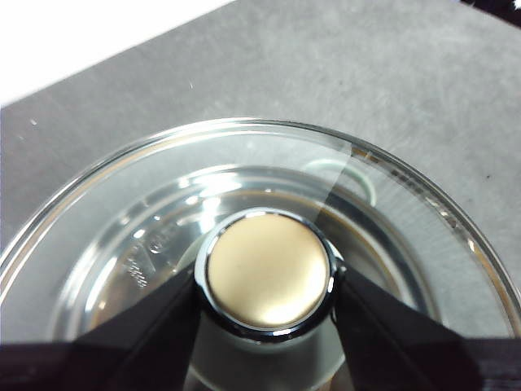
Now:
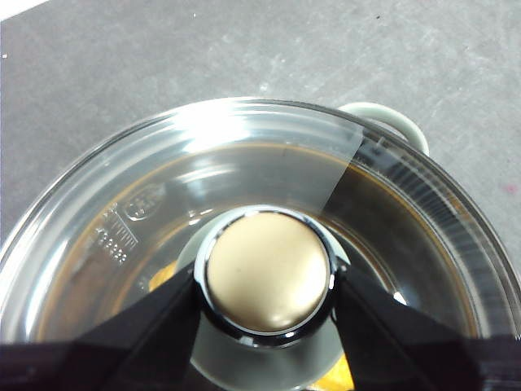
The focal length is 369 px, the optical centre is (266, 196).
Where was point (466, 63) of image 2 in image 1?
[414, 117]
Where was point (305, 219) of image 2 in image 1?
moved
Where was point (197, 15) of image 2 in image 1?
[193, 86]
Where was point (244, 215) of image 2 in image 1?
moved
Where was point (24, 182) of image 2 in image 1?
hidden
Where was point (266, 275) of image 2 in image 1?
moved
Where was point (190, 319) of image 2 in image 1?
on the gripper
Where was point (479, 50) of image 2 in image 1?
[424, 106]
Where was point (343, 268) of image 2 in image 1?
on the gripper
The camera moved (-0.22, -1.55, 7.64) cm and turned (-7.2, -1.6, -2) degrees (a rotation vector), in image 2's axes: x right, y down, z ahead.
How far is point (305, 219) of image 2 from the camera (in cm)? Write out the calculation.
In image 1: it moved, so can't triangulate
Estimated depth ≈ 11.6 cm
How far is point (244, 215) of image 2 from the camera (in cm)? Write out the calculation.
In image 1: it moved, so can't triangulate
Estimated depth ≈ 11.7 cm
